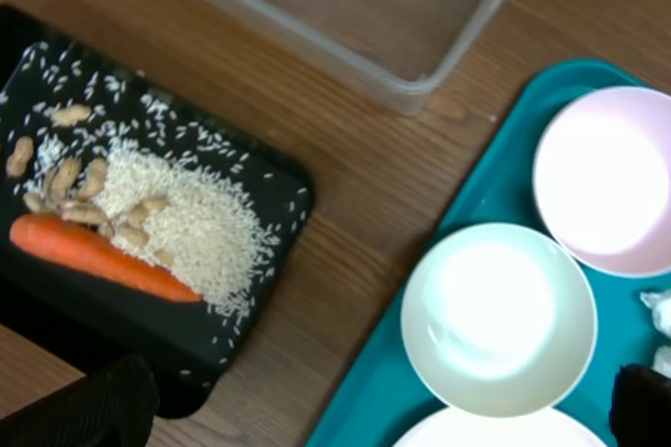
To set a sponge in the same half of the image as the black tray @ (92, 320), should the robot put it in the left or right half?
left
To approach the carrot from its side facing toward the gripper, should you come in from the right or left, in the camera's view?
right
